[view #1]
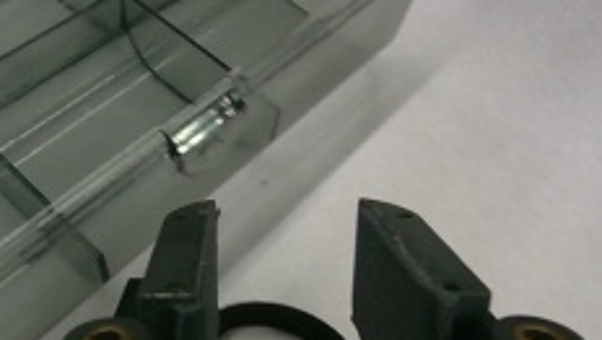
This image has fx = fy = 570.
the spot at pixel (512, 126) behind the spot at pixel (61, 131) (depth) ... 3.3 cm
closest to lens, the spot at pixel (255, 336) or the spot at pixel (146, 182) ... The spot at pixel (146, 182)
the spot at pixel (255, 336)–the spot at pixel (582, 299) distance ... 9.1 cm
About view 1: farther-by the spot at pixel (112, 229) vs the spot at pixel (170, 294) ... 4.4 cm
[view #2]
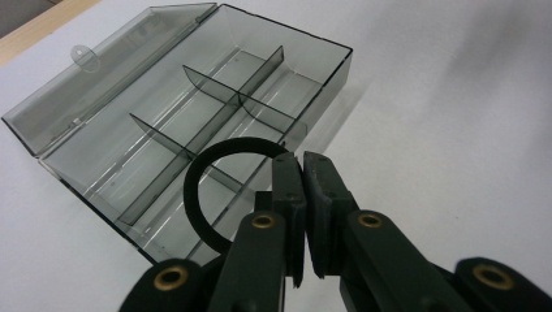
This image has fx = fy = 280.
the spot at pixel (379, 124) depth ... 21.8 cm
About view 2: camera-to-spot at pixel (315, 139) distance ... 21.6 cm
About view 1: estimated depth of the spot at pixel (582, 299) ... 16.1 cm
